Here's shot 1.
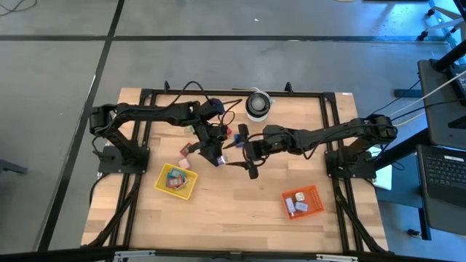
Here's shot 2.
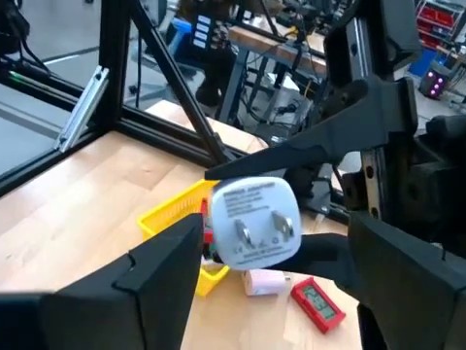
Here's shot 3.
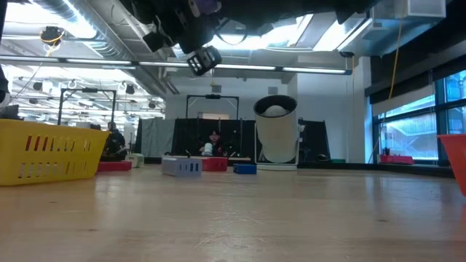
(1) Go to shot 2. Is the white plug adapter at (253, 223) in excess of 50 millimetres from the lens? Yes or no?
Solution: yes
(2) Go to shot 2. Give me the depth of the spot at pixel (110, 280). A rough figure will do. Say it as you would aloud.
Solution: sixty-three millimetres
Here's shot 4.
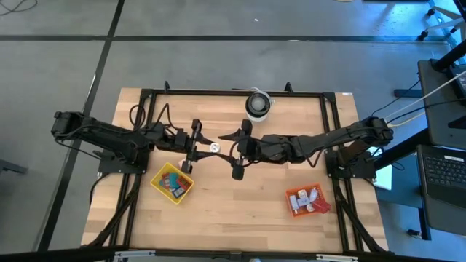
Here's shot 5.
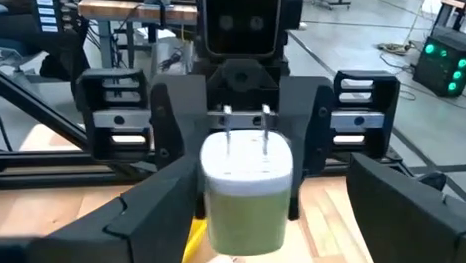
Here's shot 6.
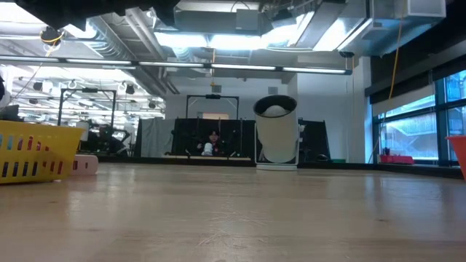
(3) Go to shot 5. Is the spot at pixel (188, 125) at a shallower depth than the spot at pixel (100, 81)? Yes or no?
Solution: yes
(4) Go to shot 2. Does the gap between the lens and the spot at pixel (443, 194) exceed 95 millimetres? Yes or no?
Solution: yes
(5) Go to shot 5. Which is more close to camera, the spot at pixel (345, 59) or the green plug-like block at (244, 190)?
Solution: the green plug-like block at (244, 190)
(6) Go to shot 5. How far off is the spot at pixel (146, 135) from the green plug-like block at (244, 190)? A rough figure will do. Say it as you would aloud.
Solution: one hundred twenty millimetres
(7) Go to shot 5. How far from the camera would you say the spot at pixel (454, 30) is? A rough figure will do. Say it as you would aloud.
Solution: three thousand one hundred sixty-five millimetres
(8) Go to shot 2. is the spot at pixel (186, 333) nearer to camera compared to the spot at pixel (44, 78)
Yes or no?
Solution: yes
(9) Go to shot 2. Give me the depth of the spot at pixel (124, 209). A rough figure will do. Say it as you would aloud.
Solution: four hundred thirty-seven millimetres
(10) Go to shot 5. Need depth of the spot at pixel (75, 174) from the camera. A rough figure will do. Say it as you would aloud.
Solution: five hundred thirty-eight millimetres
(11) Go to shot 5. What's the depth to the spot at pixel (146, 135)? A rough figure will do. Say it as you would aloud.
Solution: two hundred three millimetres
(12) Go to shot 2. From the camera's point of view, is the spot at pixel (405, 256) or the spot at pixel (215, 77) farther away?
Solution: the spot at pixel (215, 77)
